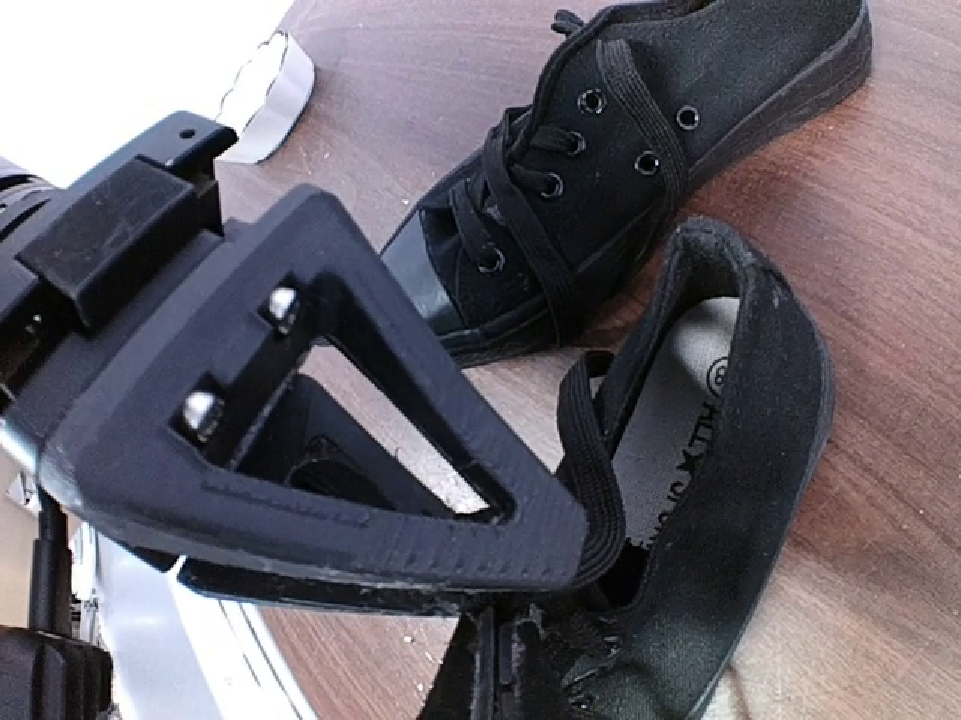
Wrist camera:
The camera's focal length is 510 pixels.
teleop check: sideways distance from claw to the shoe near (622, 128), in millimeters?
41 mm to the right
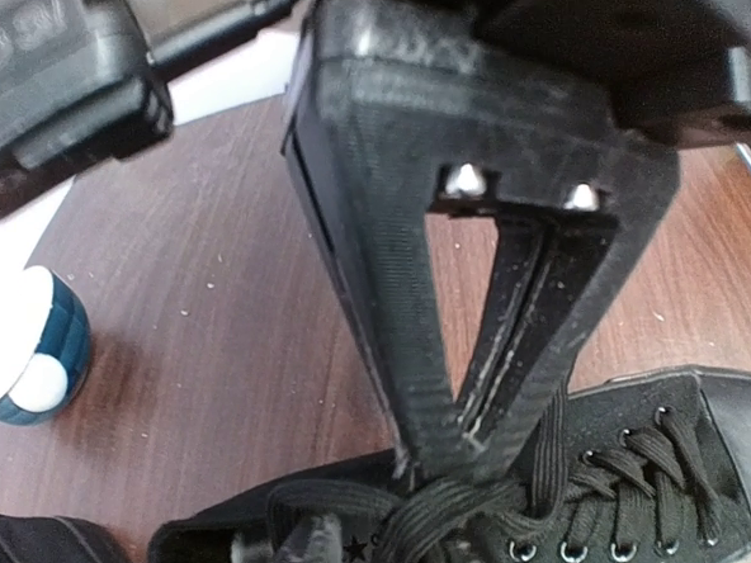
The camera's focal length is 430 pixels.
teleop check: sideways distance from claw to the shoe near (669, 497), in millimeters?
88 mm to the right
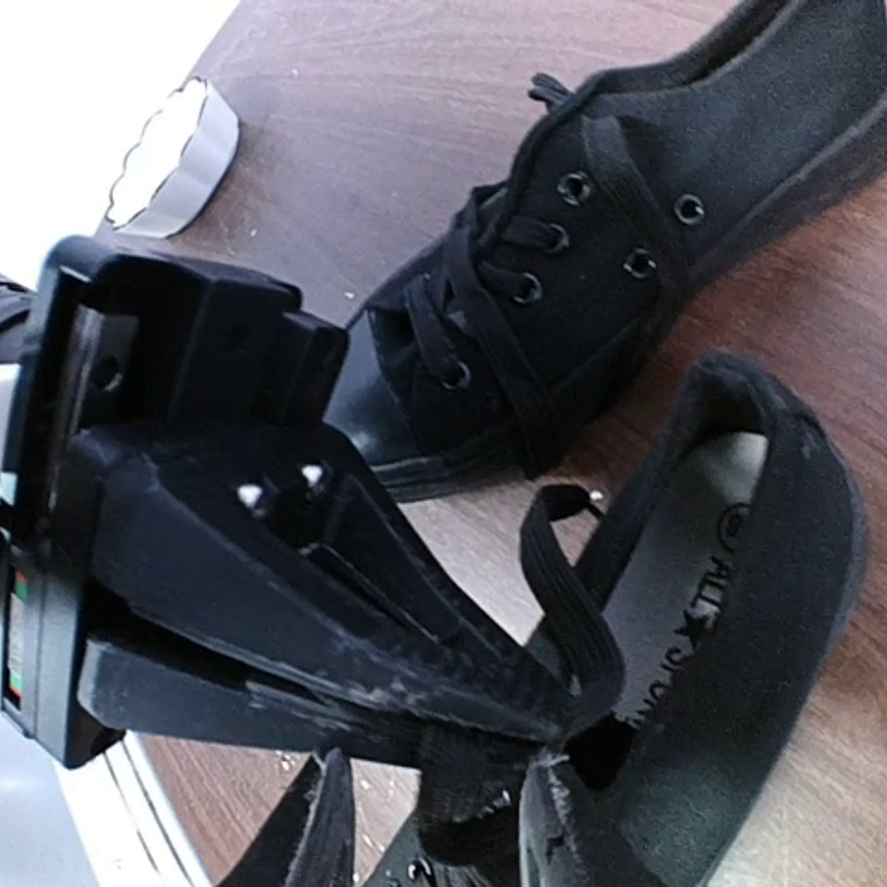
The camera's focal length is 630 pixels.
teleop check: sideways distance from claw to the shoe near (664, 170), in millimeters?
60 mm to the right
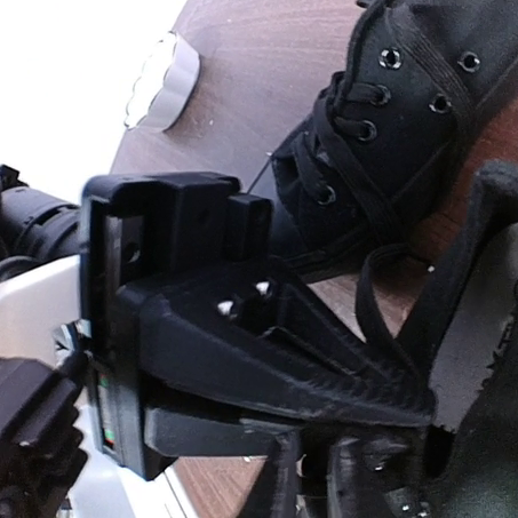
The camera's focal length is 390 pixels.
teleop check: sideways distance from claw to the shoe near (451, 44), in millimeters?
51 mm to the right
